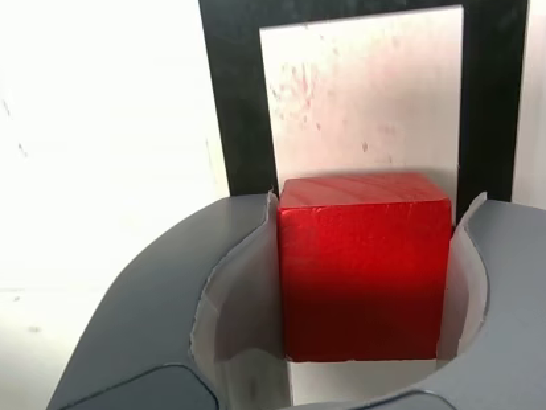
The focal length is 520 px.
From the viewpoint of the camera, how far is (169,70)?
0.575 ft

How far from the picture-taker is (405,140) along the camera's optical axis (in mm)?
172

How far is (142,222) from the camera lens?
19.9 cm

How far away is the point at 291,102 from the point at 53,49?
83 mm

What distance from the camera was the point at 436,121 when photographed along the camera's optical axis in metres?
0.168

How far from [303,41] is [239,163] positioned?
1.80 inches

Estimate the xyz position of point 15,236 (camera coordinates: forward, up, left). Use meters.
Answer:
(0.210, -0.013, 0.105)

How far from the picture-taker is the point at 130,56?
175 mm

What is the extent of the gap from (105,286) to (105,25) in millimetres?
101

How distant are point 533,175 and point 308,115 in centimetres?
7.7

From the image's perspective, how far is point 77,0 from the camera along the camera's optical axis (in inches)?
6.74

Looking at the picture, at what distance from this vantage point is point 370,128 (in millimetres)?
172

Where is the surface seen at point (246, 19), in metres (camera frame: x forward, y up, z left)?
(0.166, 0.057, 0.008)

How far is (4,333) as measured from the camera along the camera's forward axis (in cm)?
23.2

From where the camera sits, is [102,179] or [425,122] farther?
[102,179]

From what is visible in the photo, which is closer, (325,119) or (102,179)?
(325,119)
